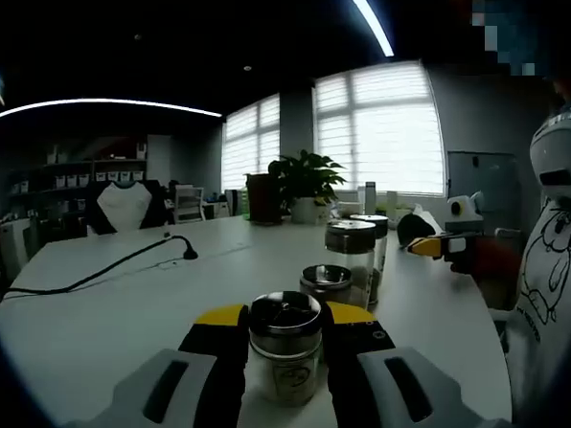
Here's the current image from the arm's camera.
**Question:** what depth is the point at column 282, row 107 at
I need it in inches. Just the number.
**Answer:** 120.6

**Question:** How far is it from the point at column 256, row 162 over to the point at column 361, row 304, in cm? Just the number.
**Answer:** 361.5

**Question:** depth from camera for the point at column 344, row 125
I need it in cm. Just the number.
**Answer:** 247.7

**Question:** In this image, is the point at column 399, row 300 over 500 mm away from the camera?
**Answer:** no

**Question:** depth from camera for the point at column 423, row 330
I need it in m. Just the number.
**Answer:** 0.167

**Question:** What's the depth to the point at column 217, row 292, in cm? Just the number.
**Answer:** 29.4

